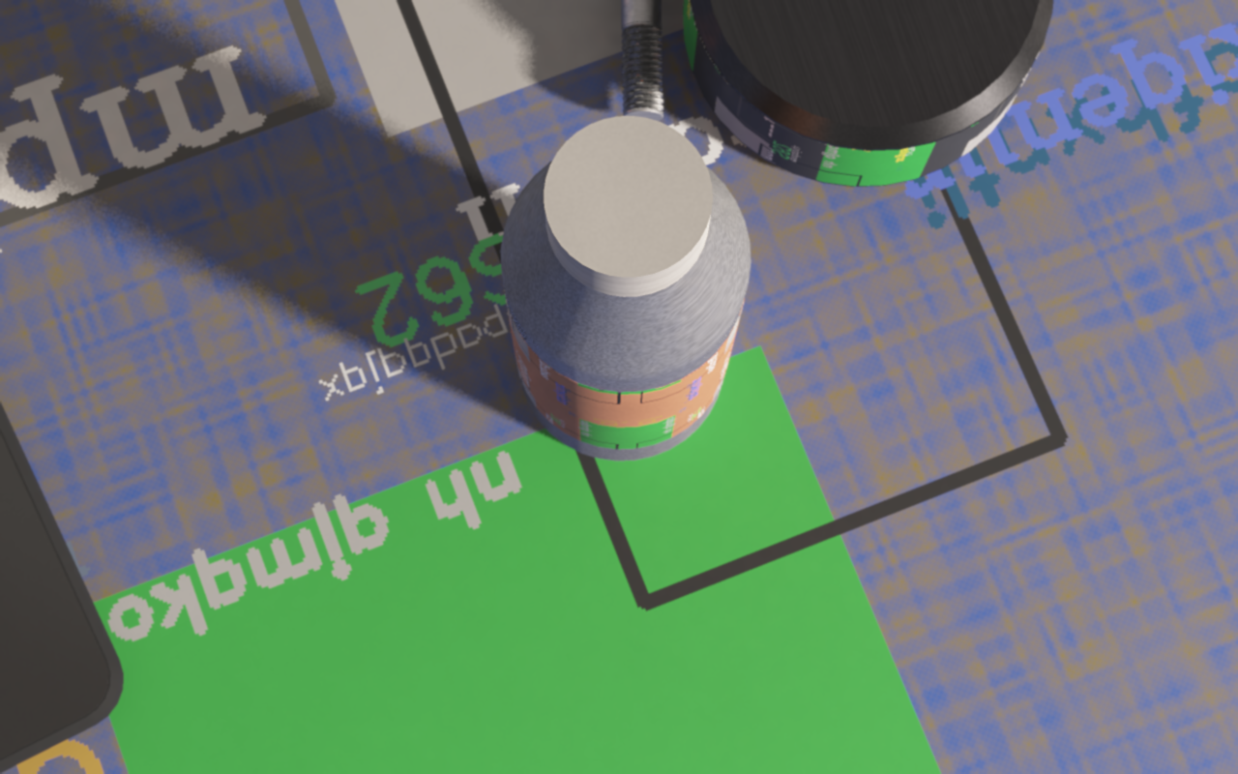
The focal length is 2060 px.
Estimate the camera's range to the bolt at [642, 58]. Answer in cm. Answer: ~48.8 cm
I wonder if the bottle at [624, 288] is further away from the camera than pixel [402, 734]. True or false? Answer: false
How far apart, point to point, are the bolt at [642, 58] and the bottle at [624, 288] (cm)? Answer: ~13.4 cm
